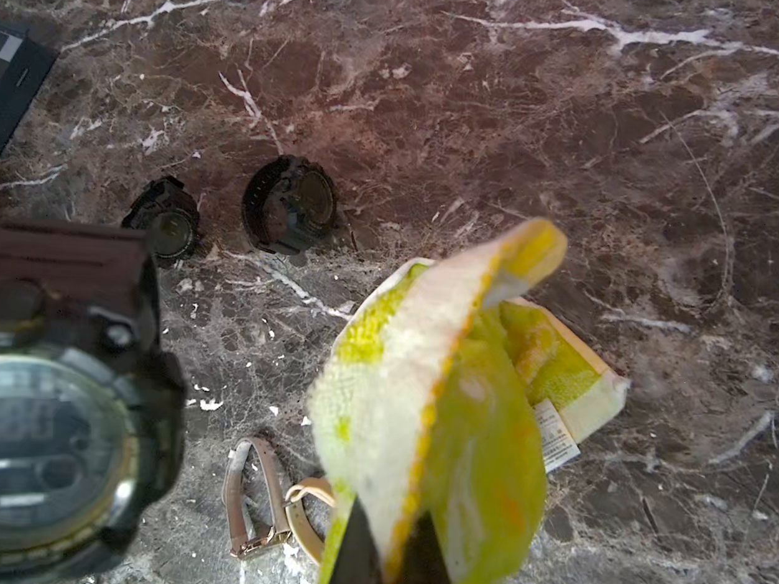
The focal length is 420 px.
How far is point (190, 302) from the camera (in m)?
0.363
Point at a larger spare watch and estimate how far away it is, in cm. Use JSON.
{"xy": [290, 205], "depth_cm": 30.2}
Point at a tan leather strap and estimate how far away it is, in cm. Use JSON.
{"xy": [253, 494], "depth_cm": 30.4}
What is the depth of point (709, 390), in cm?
24.2
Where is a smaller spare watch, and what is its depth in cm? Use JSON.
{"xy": [162, 220], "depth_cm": 34.6}
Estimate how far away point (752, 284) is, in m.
0.248
